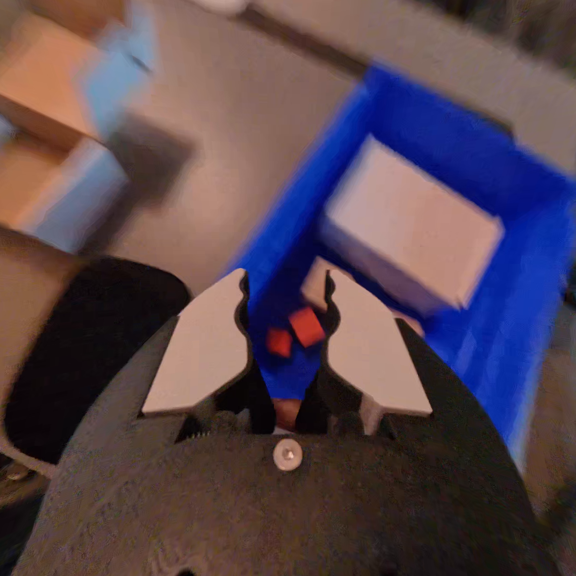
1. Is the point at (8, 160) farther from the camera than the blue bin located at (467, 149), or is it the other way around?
It would be the point at (8, 160).
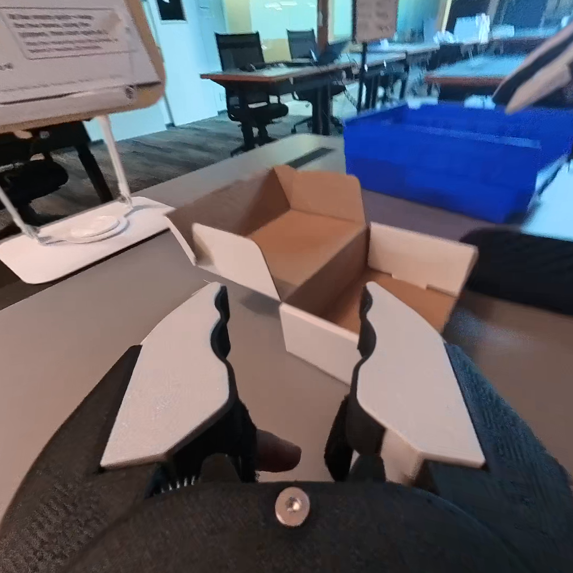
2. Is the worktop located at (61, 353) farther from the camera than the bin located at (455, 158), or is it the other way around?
It would be the bin.
